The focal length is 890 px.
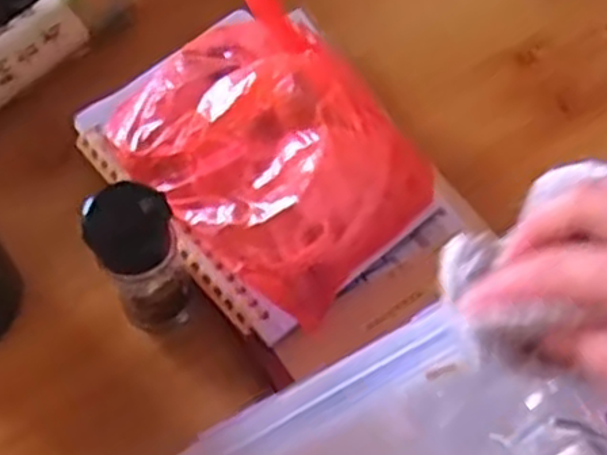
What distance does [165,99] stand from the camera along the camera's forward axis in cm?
48.2

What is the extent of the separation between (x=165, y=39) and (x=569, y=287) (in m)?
0.370

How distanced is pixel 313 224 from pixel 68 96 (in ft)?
0.744

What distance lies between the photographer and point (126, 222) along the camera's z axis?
39.9cm

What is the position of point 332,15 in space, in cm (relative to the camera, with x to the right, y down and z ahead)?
(1.9, -14.0, 58.7)

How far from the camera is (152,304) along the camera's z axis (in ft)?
1.466

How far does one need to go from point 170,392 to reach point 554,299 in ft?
0.764

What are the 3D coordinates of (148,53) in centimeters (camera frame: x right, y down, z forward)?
(-10.5, -11.8, 59.7)

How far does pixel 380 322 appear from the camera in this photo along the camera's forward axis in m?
0.474

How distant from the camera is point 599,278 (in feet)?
1.002

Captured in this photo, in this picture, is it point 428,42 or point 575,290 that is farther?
point 428,42

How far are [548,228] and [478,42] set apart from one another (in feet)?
0.856

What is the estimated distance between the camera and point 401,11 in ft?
1.912

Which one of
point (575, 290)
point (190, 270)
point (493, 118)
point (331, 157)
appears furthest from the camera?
point (493, 118)

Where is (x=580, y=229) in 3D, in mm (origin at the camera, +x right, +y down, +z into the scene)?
(101, 1, 328)

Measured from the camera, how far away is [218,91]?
1.509 ft

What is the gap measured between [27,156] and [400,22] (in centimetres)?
25.6

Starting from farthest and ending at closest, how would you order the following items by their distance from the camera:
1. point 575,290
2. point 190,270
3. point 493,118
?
point 493,118
point 190,270
point 575,290

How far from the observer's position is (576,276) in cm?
31.1

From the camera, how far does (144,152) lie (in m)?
0.473

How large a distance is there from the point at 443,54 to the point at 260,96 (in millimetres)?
170

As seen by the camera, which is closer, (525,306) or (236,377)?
(525,306)

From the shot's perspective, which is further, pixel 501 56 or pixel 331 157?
pixel 501 56
